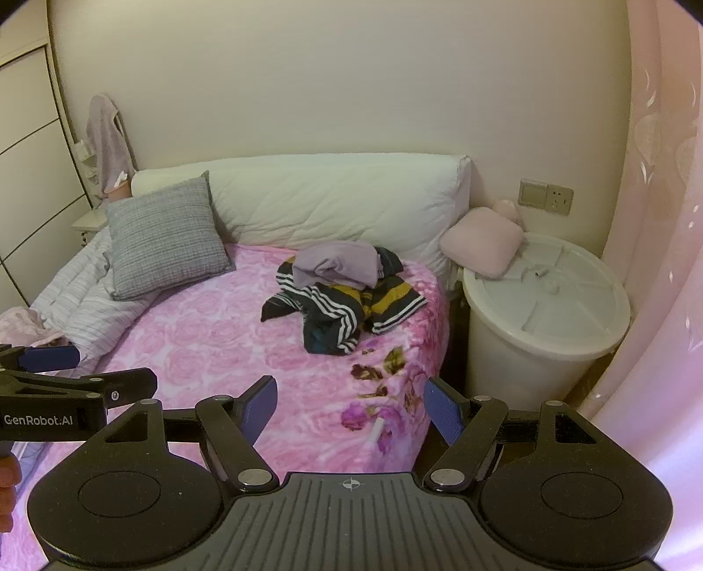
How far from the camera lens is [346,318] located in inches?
25.97

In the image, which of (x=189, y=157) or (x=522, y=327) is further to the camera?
(x=189, y=157)

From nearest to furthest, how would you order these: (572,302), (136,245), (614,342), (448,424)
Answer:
(448,424)
(614,342)
(572,302)
(136,245)

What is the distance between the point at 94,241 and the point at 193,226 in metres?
0.63

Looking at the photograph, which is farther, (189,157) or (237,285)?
(189,157)

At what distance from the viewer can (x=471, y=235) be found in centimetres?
79.8

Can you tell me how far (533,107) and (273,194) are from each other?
2.648 ft

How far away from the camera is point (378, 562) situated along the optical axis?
0.121ft

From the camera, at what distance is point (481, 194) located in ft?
2.93

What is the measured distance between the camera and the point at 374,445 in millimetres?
523

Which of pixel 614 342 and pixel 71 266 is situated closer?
pixel 614 342

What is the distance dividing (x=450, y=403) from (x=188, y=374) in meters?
0.74

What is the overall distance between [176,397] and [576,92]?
4.191 ft

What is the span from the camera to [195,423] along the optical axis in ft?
0.27

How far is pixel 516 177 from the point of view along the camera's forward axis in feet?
2.67

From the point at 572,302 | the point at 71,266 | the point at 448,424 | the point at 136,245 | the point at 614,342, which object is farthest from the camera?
the point at 71,266

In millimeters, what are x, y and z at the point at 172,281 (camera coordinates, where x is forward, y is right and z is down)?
(900, -551, -73)

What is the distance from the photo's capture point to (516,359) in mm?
681

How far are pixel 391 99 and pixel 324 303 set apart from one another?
628mm

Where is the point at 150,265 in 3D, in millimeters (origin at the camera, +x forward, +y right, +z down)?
(847, -603, -118)

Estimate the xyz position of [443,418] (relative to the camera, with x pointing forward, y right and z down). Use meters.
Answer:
(0.102, 0.031, 0.038)

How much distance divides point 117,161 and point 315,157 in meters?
1.25

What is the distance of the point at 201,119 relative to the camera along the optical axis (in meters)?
1.04
